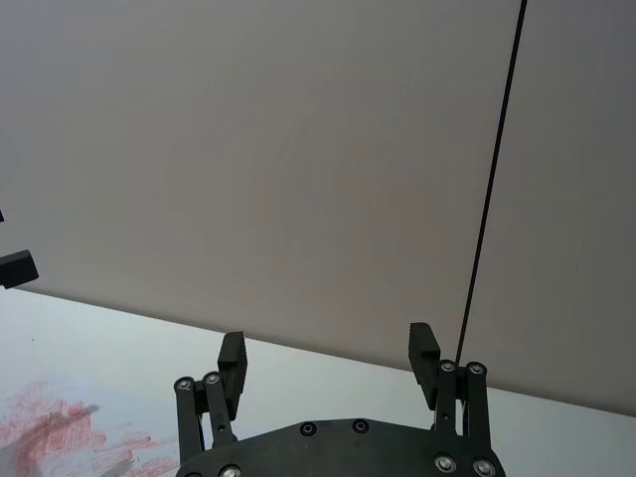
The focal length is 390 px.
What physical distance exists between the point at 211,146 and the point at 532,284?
1.296 ft

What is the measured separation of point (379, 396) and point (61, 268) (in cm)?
47.7

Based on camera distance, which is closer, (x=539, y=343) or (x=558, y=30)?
(x=558, y=30)

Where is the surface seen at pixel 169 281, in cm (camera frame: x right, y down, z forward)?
(-20.4, 5.9, 52.8)

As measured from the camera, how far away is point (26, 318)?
51.3 centimetres

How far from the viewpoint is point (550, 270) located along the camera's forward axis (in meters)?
0.409

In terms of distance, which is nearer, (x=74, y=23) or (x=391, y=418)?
(x=391, y=418)

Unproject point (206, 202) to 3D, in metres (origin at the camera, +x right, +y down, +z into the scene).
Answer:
(-0.142, -0.045, 0.486)

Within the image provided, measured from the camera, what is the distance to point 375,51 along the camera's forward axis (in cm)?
38.6

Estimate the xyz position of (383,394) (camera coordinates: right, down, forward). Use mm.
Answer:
(70, 173, 432)

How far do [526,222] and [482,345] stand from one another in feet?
0.498

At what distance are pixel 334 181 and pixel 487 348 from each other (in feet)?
0.859

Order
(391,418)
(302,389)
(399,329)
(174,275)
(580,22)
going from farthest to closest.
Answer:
(174,275) > (399,329) > (302,389) > (391,418) > (580,22)

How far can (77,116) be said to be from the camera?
0.484 meters

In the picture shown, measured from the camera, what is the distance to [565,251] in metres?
0.400

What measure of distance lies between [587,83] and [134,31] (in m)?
0.471

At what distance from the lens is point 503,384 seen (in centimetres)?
45.7

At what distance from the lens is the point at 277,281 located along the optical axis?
0.492 meters

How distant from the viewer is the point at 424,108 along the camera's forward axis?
395mm

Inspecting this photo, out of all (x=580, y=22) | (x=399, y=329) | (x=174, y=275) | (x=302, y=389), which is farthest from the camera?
(x=174, y=275)

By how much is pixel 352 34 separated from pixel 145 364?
1.395ft

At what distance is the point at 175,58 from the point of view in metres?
0.443

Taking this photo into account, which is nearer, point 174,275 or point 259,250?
point 259,250
